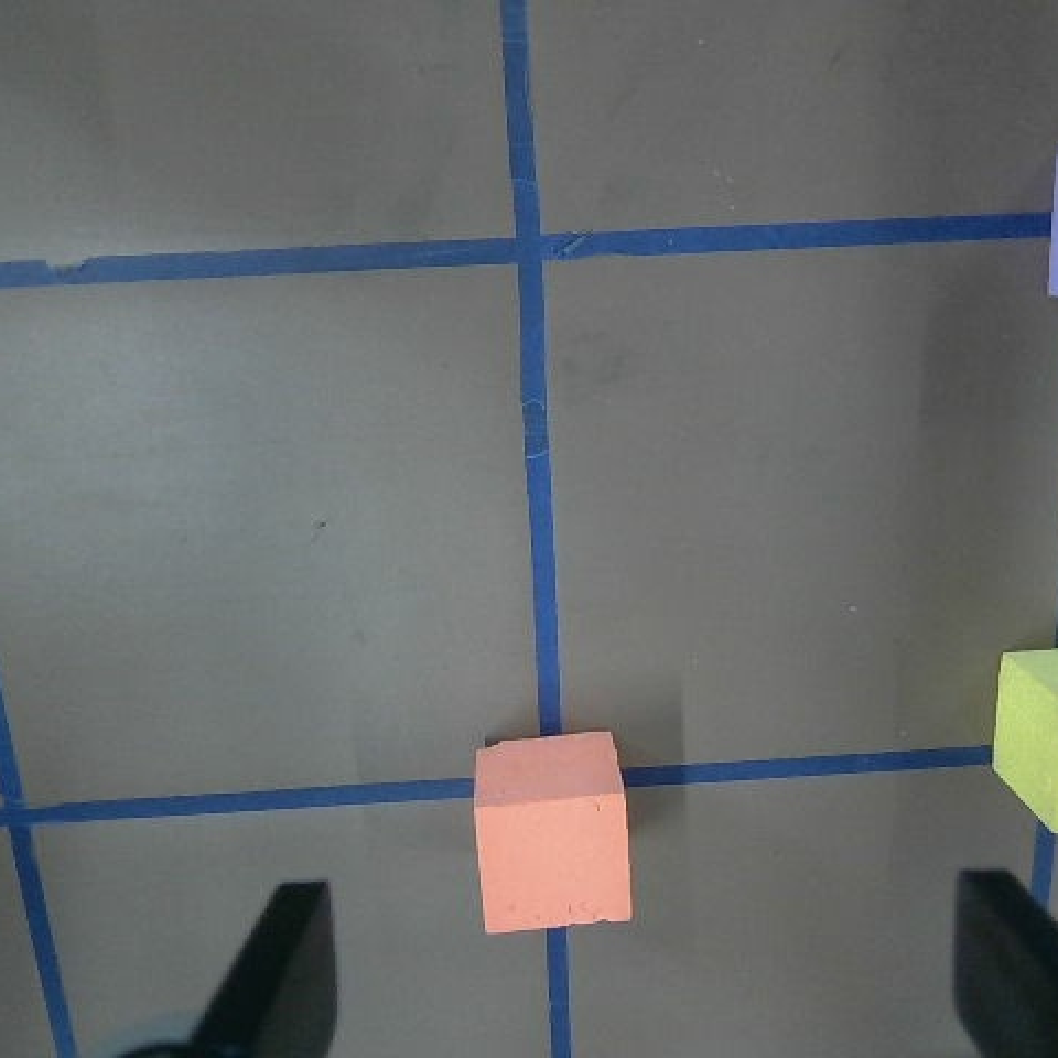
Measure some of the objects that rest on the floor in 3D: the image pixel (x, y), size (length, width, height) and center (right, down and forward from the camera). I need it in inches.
- orange foam cube: [549, 812]; [2.4, 2.3, 2.5]; [0.4, 4.9, 17.4] in

